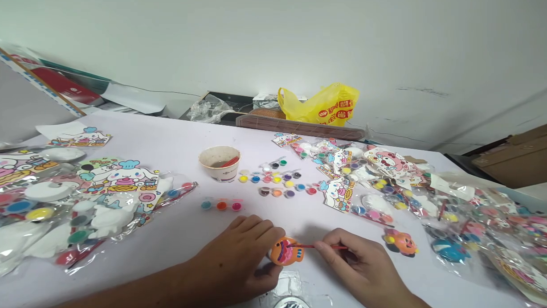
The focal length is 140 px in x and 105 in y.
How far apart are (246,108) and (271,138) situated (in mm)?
504

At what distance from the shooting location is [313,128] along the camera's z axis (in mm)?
444

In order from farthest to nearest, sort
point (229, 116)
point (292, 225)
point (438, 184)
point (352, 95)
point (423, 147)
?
1. point (423, 147)
2. point (229, 116)
3. point (352, 95)
4. point (438, 184)
5. point (292, 225)

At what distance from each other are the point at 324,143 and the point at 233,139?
27.6 centimetres

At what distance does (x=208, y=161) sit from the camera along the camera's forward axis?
28.0 centimetres

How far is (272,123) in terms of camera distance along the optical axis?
16.76 inches

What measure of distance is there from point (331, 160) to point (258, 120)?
0.831 ft

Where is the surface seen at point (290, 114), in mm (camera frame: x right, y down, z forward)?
(68, -213, 562)

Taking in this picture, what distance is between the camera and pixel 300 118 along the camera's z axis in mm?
548

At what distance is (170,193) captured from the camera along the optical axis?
246 mm

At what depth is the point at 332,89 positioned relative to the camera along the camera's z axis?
1.714 ft

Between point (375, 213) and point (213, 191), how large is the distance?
331 mm

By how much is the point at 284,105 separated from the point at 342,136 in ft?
0.926

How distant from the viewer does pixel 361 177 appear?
33.8 centimetres

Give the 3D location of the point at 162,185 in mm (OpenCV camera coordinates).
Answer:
(-204, 76, 251)

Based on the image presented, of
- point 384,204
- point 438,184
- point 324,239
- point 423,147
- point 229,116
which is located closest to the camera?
point 324,239

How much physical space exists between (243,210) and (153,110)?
3.735 feet

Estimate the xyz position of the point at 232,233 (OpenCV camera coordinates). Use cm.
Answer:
(-5.8, 14.9, 19.7)

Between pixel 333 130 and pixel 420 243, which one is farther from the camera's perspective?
pixel 333 130

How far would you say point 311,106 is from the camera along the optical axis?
53.9 centimetres

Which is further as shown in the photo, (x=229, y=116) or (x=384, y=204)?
(x=229, y=116)

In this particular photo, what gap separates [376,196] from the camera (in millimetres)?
311

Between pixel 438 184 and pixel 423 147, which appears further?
pixel 423 147
